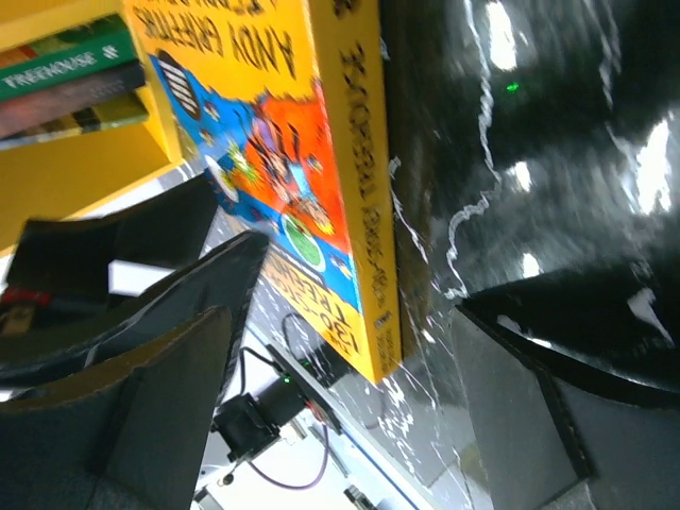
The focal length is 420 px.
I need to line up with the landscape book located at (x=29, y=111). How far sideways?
18.0cm to the left
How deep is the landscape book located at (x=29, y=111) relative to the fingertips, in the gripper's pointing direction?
13.9cm
